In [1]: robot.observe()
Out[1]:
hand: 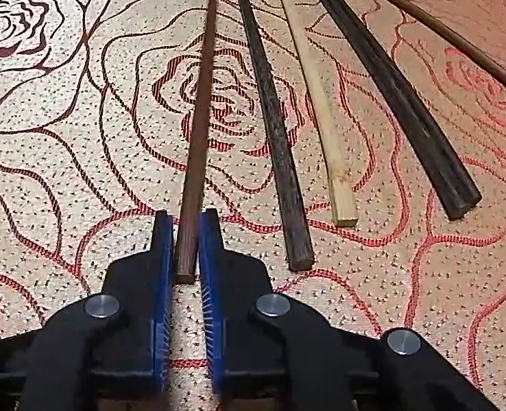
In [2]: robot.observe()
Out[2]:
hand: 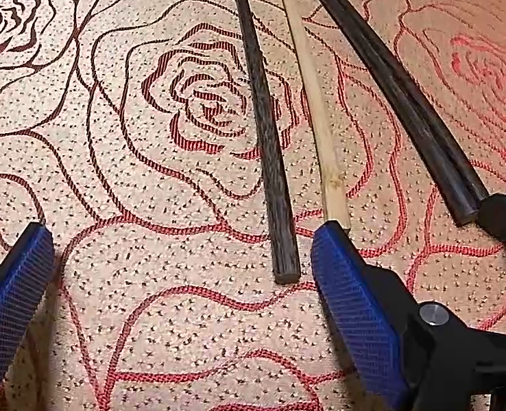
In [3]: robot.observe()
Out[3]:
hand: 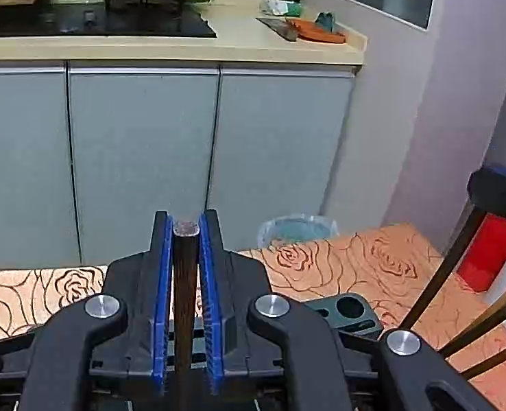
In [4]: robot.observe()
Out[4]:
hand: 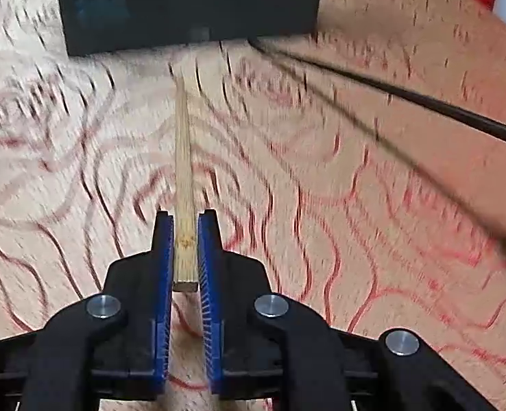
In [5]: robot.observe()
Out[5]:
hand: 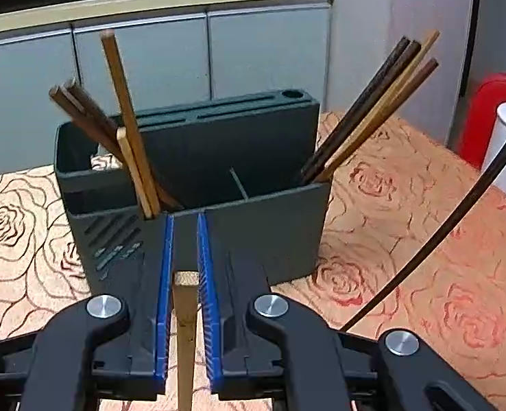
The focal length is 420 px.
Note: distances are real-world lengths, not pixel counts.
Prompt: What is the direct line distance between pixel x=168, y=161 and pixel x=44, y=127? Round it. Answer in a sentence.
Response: The distance separating pixel x=168, y=161 and pixel x=44, y=127 is roughly 94 centimeters.

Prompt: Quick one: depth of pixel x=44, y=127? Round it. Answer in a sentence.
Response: The camera sees pixel x=44, y=127 at a depth of 108 centimeters.

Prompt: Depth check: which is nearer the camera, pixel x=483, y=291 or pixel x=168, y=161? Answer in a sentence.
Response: Of pixel x=483, y=291 and pixel x=168, y=161, the camera is closer to pixel x=168, y=161.

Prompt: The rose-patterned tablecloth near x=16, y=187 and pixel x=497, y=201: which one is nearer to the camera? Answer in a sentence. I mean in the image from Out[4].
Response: Between the rose-patterned tablecloth near x=16, y=187 and pixel x=497, y=201, the one more in the foreground is the rose-patterned tablecloth near x=16, y=187.

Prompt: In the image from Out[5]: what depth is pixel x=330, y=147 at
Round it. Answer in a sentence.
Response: Relative to the camera, pixel x=330, y=147 sits at a depth of 34 centimeters.

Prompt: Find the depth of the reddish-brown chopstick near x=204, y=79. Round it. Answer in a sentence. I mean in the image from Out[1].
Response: Seen from the camera, the reddish-brown chopstick near x=204, y=79 lies at a depth of 18 centimeters.

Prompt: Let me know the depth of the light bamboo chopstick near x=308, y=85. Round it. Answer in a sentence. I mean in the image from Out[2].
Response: The depth at the light bamboo chopstick near x=308, y=85 is 17 centimeters.

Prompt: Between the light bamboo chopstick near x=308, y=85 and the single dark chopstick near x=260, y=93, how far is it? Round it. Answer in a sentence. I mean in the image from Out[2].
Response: Measured point to point, the single dark chopstick near x=260, y=93 and the light bamboo chopstick near x=308, y=85 are 2 centimeters apart.

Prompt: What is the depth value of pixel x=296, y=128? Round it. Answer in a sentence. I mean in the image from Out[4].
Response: The camera's distance to pixel x=296, y=128 comes out to 26 centimeters.

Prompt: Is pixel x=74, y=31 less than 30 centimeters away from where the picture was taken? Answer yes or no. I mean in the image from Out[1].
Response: yes

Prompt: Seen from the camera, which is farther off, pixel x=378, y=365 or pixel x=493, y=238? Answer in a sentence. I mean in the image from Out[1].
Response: Comparing pixel x=493, y=238 and pixel x=378, y=365, the more distant object is pixel x=493, y=238.

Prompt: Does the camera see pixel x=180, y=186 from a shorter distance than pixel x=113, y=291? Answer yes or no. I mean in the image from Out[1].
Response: no

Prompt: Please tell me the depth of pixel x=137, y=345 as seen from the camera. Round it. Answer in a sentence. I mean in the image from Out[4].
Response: The camera is separated from pixel x=137, y=345 by 8 centimeters.

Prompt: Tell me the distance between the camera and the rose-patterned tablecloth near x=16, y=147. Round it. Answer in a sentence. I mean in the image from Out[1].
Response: Seen from the camera, the rose-patterned tablecloth near x=16, y=147 lies at a depth of 15 centimeters.

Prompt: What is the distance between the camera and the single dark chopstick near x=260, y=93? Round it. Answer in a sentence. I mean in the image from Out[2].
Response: In camera coordinates, the single dark chopstick near x=260, y=93 has a depth of 16 centimeters.

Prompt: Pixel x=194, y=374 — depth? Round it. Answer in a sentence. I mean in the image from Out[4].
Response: In camera coordinates, pixel x=194, y=374 has a depth of 16 centimeters.

